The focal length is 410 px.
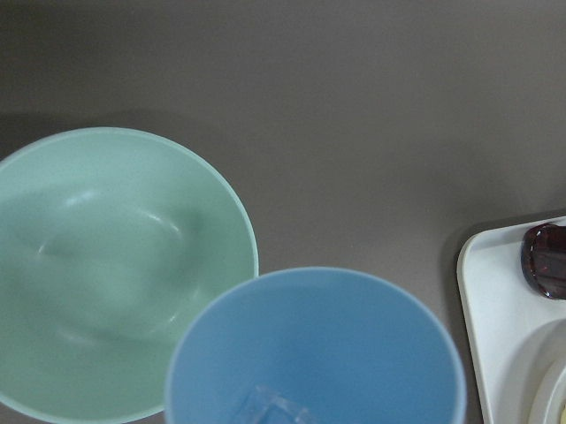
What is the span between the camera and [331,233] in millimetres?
292

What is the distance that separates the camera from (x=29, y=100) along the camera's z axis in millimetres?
232

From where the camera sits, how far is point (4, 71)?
229mm

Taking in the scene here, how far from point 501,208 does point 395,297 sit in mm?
263

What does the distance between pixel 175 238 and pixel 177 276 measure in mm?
23

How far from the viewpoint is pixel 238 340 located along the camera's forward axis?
143mm

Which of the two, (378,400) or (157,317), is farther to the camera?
(157,317)

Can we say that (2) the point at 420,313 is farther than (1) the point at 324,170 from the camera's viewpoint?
No

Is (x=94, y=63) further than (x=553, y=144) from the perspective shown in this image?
No

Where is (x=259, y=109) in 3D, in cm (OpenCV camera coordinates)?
(-1.6, -7.3, 28.4)

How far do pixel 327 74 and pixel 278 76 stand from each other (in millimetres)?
41

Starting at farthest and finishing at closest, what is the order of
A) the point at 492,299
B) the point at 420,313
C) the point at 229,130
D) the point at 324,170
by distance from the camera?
the point at 492,299
the point at 324,170
the point at 229,130
the point at 420,313

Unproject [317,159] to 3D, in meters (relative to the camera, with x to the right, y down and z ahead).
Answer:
(0.024, -0.040, 0.296)

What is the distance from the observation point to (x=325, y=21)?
31.4cm

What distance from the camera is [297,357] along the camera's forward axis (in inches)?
6.07

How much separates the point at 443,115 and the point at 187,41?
214mm

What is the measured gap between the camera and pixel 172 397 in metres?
0.113

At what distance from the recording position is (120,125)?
249 mm

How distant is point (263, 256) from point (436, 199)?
0.154 metres

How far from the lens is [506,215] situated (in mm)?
358

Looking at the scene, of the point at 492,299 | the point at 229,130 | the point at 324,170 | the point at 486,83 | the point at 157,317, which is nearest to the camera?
the point at 157,317

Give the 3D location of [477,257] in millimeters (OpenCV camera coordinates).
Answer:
(157, 35, 333)

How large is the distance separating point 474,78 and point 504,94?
0.121 ft
